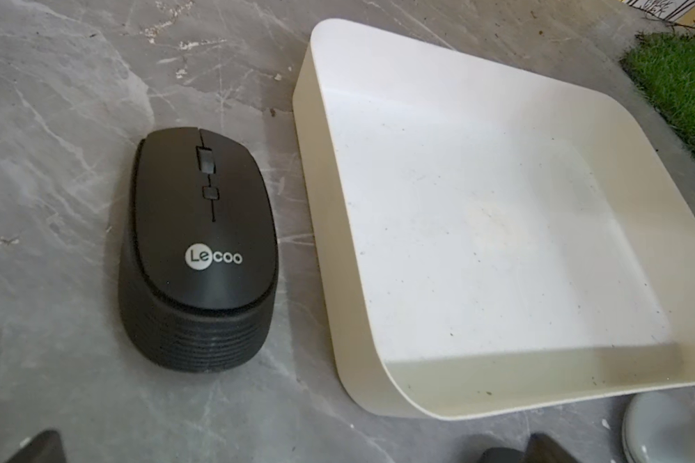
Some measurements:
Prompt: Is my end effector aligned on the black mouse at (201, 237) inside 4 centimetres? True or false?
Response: True.

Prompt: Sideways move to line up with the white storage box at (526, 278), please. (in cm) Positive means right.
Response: 14.2

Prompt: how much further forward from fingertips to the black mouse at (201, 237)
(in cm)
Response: 8.1

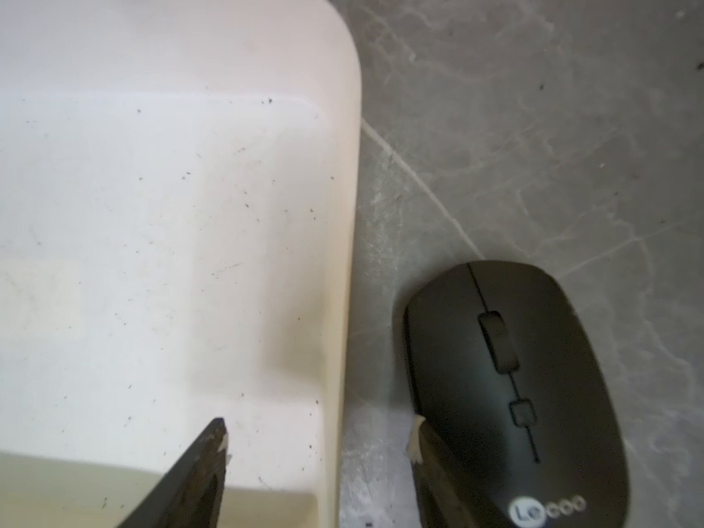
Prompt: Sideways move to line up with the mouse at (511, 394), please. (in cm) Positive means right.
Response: 6.1

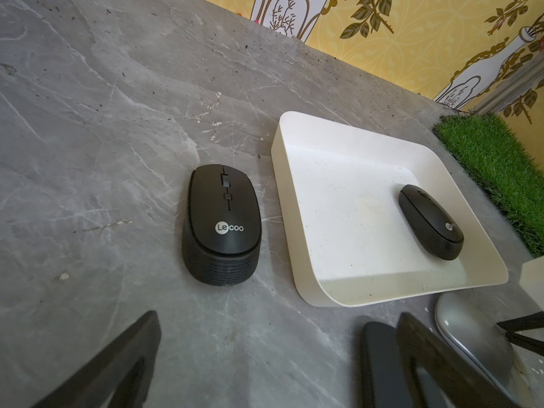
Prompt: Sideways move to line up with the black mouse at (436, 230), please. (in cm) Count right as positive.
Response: 19.4

